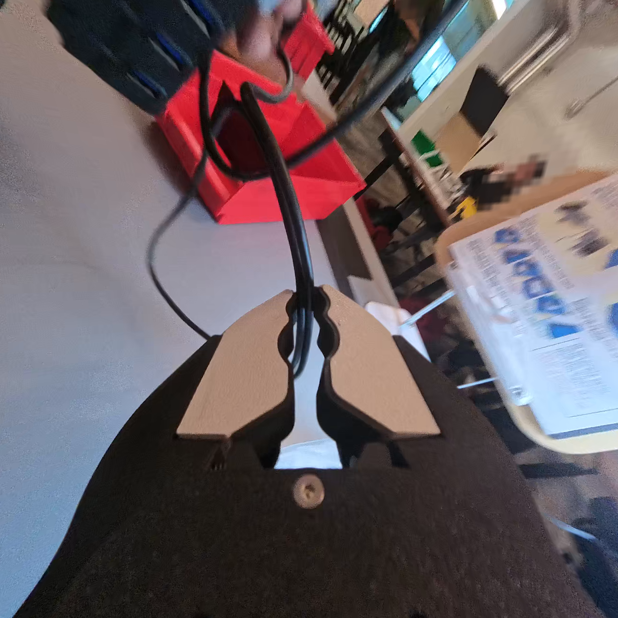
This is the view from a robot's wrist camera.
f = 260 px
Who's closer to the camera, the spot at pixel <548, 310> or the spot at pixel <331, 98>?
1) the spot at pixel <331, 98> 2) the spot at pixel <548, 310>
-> 2
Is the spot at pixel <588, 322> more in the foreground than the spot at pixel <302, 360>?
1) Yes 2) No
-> 2
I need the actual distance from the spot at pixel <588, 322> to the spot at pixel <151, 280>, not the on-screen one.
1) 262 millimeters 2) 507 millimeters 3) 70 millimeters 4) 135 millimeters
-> 2
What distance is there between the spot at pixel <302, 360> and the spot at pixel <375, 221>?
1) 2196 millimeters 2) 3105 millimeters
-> 1
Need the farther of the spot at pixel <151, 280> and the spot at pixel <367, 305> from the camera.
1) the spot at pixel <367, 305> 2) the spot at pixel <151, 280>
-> 1
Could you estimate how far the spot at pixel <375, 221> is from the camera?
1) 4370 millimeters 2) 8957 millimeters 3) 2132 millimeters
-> 3
